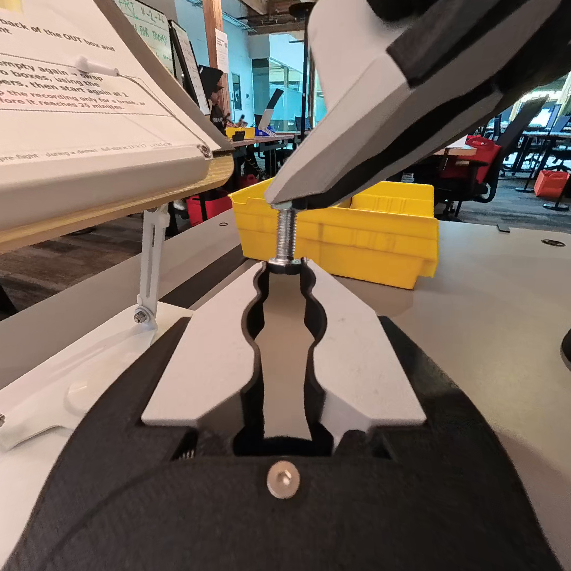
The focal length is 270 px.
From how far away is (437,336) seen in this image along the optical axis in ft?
0.96

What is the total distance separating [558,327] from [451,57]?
0.37 meters

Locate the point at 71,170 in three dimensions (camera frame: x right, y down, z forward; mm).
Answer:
(-95, -51, 122)

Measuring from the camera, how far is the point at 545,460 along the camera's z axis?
183 millimetres

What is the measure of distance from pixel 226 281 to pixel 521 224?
139.20 inches

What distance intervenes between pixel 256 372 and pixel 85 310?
0.35 metres

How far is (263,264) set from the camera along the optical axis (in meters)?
0.13

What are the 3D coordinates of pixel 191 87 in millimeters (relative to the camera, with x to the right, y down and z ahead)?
(-398, -838, 1175)

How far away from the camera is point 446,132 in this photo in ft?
0.40

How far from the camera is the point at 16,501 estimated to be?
0.522 ft

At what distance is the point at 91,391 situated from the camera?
0.22 m

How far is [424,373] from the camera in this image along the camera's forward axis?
73 millimetres

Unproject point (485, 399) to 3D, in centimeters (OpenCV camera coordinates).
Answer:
(16.6, 9.5, 22.4)

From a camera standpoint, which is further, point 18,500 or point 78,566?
point 18,500

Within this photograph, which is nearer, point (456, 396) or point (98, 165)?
point (456, 396)

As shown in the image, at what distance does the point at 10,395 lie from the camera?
223mm

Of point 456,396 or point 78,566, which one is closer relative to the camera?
point 78,566

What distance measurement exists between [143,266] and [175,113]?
0.13 metres

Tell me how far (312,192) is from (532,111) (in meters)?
2.68

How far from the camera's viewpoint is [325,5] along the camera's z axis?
3.89 inches

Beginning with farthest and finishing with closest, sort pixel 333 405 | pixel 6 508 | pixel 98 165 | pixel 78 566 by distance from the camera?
pixel 6 508 > pixel 98 165 > pixel 333 405 > pixel 78 566

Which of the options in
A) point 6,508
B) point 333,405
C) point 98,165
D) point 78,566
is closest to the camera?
point 78,566
